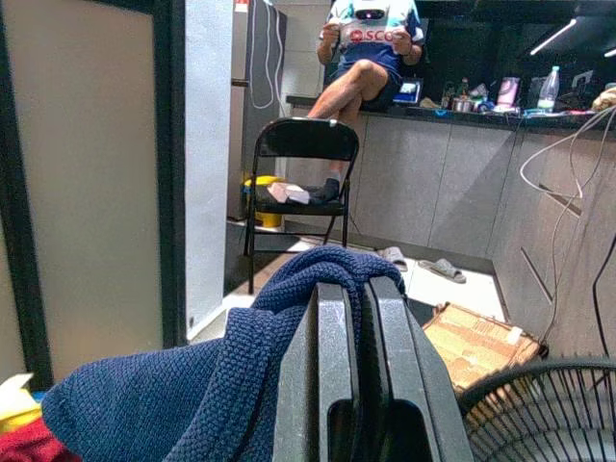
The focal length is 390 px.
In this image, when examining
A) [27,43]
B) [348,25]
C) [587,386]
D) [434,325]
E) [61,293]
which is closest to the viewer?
[587,386]

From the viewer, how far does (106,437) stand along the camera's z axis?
0.11 meters

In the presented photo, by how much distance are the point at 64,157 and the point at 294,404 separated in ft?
3.02

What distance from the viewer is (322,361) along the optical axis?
71 millimetres

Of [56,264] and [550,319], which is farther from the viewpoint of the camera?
[550,319]

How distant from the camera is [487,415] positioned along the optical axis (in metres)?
0.34

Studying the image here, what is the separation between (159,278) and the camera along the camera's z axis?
1028mm

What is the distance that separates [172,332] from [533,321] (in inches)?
41.38

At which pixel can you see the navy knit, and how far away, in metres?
(184, 404), 0.107 metres

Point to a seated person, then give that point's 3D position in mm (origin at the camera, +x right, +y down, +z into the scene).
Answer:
[371, 47], at (297, -837, 1833)

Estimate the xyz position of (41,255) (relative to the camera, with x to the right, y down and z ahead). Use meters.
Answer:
(-0.567, 0.062, 0.836)

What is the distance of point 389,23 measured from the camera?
1.78m

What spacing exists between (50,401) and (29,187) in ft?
2.73

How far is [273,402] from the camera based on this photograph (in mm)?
89

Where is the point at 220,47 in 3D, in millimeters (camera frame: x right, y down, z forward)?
(-230, -475, 1041)

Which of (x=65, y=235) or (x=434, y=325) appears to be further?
(x=434, y=325)

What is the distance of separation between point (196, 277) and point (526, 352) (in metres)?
0.90

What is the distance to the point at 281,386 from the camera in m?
0.07

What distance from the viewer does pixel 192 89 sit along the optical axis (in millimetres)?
968
